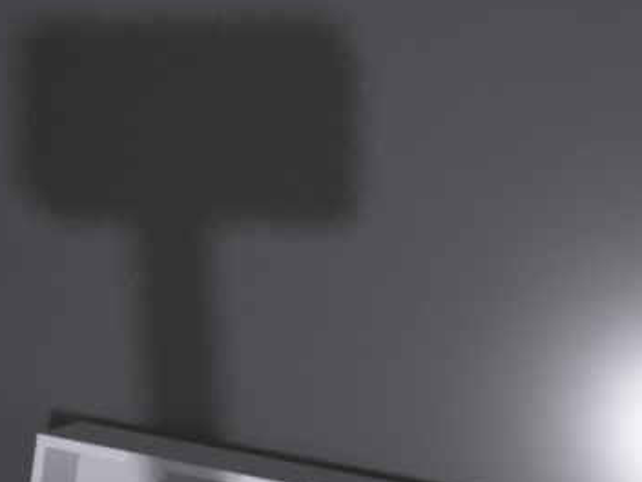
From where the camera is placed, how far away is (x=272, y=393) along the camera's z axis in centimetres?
16.5

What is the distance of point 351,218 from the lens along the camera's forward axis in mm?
165

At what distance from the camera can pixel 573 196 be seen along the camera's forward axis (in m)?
0.156

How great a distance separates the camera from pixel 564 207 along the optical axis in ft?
0.512

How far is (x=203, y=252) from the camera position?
17.2 centimetres

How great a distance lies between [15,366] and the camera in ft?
0.588
